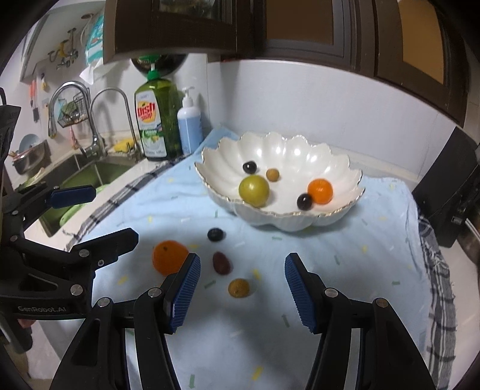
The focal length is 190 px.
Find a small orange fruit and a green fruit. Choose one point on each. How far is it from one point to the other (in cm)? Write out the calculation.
Small orange fruit: at (320, 190), depth ≈ 28.0 cm
Green fruit: at (254, 190), depth ≈ 26.8 cm
Offset in the image plane ≈ 10.9 cm
Depth offset = 28.0 − 26.8 = 1.2 cm
Total distance = √(offset in the image plane² + depth offset²) = √(10.9² + 1.2²) = 11.0 cm
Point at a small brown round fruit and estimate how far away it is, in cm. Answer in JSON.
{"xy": [239, 287], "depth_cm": 17.9}
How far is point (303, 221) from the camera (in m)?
0.201
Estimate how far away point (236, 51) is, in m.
0.302
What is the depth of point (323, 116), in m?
0.352
